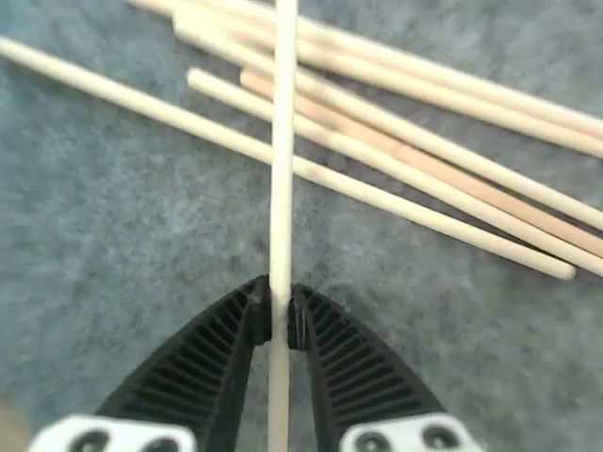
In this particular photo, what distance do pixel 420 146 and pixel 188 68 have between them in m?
0.087

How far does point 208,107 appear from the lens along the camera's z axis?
149 mm

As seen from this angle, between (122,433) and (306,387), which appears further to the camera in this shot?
(306,387)

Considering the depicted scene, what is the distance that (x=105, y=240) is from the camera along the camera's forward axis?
0.143m

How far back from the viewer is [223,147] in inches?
5.85

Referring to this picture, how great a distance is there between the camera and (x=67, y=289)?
0.145 meters

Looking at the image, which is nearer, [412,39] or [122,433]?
[122,433]

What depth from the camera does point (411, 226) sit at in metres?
0.149

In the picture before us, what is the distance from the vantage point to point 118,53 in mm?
151

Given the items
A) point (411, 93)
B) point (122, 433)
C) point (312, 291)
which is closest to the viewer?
point (122, 433)

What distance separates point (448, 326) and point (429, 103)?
80 mm

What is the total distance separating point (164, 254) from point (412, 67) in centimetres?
10.7

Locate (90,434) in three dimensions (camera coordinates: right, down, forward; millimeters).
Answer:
(-37, 35, 72)

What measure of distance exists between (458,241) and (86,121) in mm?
135

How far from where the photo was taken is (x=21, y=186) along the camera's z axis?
5.76 inches

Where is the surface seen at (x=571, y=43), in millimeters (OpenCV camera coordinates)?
(94, -66, 153)

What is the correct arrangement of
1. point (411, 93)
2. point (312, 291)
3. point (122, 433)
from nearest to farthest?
point (122, 433)
point (312, 291)
point (411, 93)

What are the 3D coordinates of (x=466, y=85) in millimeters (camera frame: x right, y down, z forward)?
(55, -49, 149)

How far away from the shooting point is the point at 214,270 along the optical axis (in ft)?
0.476

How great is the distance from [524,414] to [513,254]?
0.189 ft

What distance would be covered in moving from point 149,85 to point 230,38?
0.033 m

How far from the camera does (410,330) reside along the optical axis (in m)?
0.149
